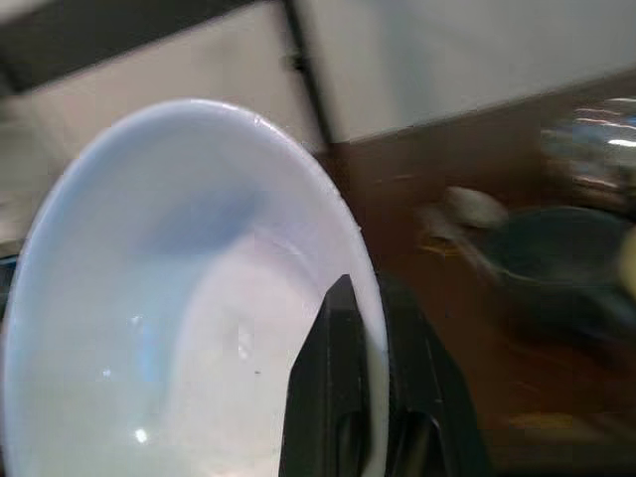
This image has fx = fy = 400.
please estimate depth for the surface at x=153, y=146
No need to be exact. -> Close to 12 cm.
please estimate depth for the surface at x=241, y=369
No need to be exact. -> Close to 14 cm.
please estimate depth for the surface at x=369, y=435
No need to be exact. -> Close to 7 cm.
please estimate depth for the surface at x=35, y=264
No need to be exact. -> Close to 14 cm.
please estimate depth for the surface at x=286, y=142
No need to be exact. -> Close to 9 cm.
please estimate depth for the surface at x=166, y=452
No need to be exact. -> Close to 14 cm.
